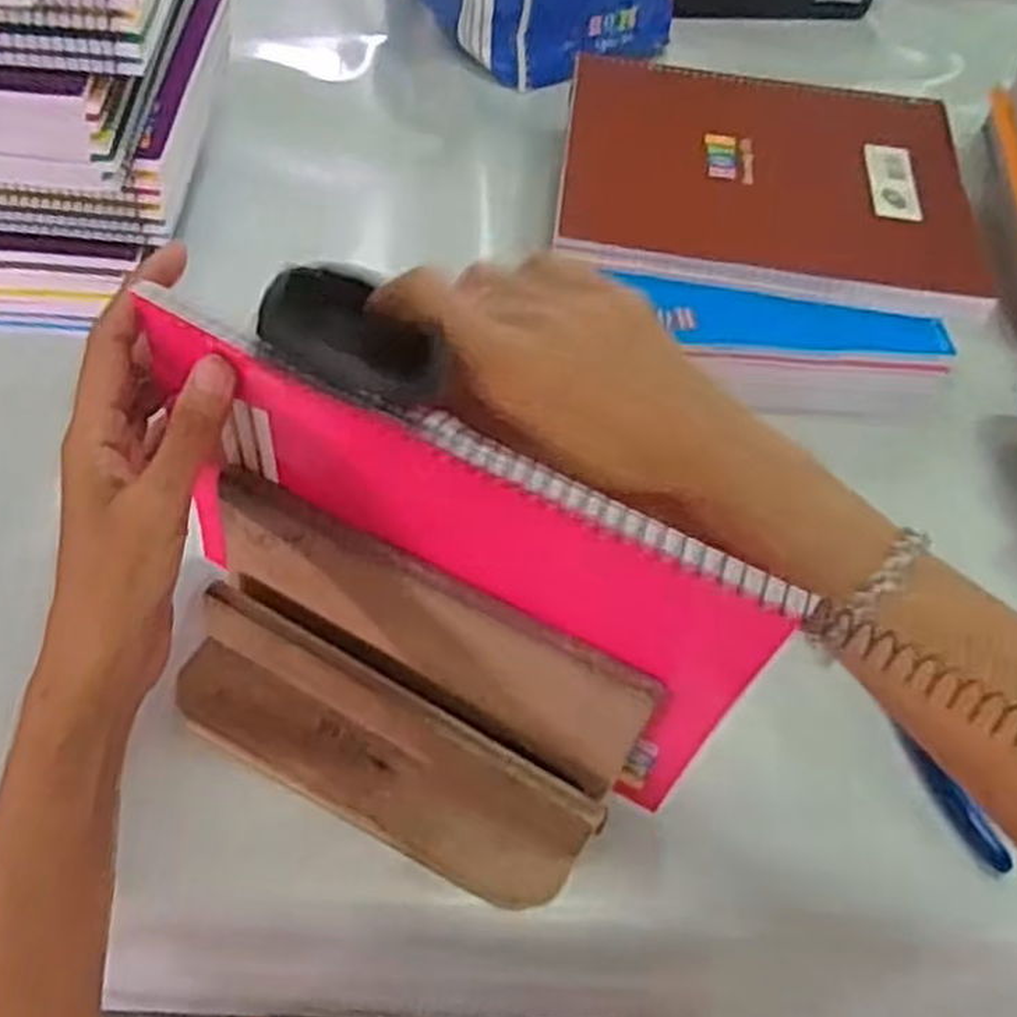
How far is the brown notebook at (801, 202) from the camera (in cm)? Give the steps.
Opposite edges: (561, 164), (975, 219)
True size ~ 26.8 cm
Size in pixels = sqrt((975 - 561)**2 + (219 - 164)**2) = 418 px
Focal length ~ 1020 px
Depth = focal length * true size / size in pixels = 1020 * 26.8 / 418 = 65.4 cm
